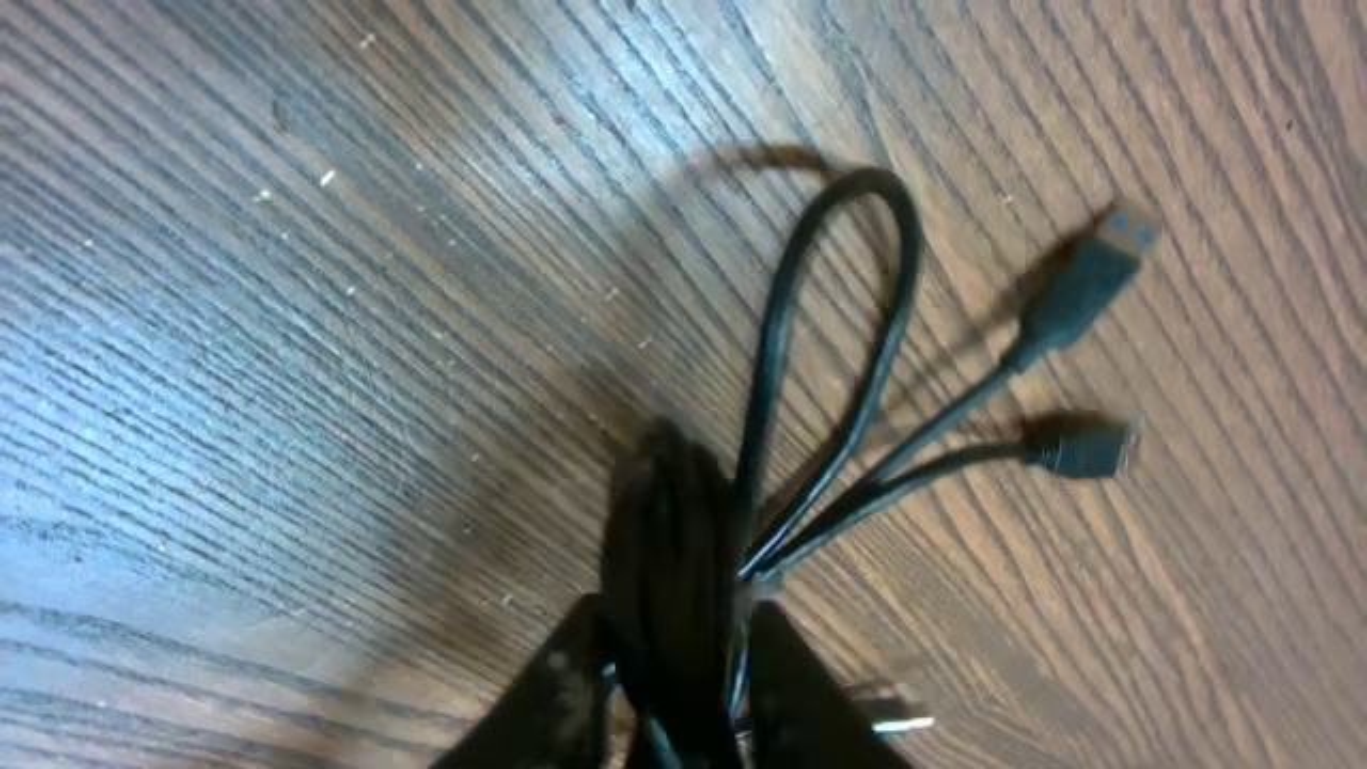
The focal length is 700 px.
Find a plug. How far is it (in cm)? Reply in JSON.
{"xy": [1079, 291], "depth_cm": 16.9}
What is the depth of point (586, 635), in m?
0.080
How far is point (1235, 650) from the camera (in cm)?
27.4
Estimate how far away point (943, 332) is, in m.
0.166
